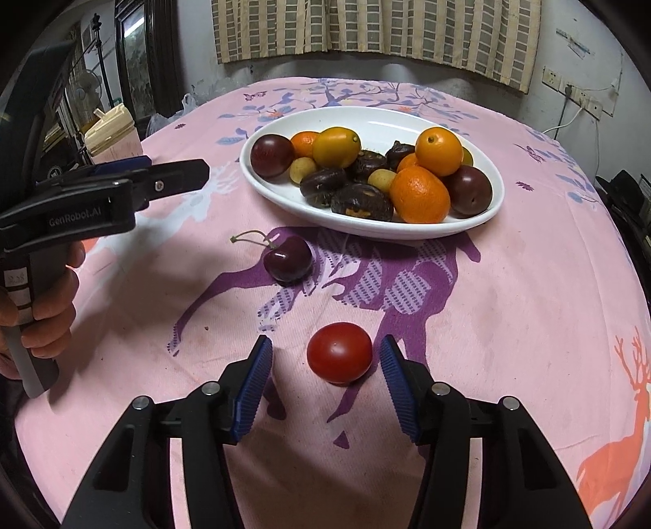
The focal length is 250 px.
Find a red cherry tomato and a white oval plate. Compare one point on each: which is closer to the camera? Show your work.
Red cherry tomato: pixel (340, 349), depth ≈ 10.8 cm
White oval plate: pixel (378, 127), depth ≈ 28.0 cm
Comparison: 10.8 < 28.0
Answer: red cherry tomato
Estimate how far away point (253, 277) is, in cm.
16.2
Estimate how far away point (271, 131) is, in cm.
24.5
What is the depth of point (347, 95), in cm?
41.1
